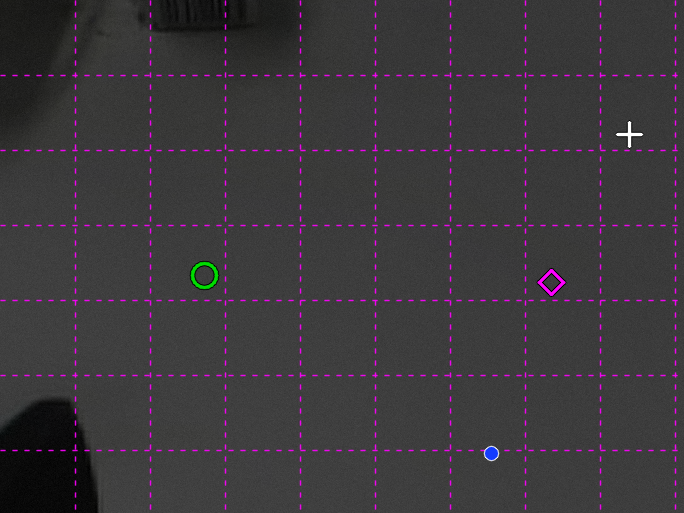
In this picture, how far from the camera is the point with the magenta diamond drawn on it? About 38.8 cm
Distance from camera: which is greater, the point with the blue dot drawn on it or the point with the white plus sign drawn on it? The point with the white plus sign drawn on it
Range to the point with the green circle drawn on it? About 38.6 cm
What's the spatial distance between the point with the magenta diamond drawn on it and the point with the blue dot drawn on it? About 6.6 cm
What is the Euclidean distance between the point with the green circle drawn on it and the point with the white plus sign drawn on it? About 15.8 cm
